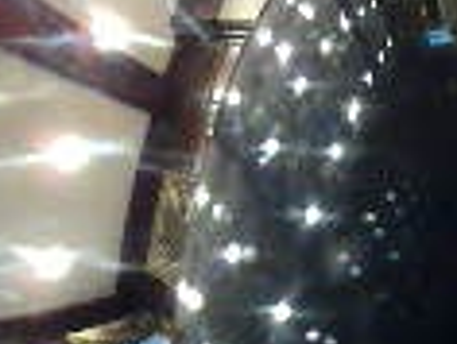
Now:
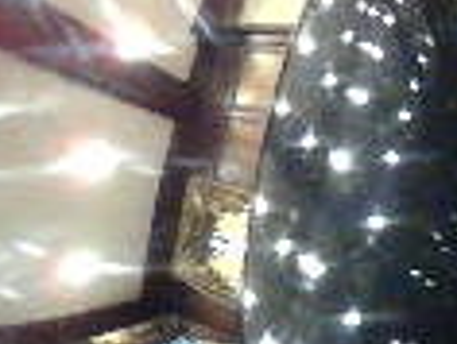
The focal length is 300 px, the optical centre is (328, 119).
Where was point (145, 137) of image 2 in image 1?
[120, 130]
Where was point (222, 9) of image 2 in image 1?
[203, 3]
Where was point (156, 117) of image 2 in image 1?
[132, 111]
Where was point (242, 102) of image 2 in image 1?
[217, 97]
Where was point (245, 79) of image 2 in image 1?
[222, 74]
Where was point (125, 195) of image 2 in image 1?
[100, 189]
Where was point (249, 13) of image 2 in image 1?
[230, 7]
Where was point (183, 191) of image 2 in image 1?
[159, 186]
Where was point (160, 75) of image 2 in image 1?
[137, 68]
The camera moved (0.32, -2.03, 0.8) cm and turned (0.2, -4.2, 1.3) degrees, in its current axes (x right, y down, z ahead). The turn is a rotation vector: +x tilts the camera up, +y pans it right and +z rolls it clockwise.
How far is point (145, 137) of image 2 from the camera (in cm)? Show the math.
In image 1: (120, 130)
Lens distortion: too large to triangulate
Estimated depth ~ 367.0 cm
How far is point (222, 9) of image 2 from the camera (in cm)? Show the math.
In image 1: (203, 3)
Lens distortion: too large to triangulate
Estimated depth ~ 423.8 cm
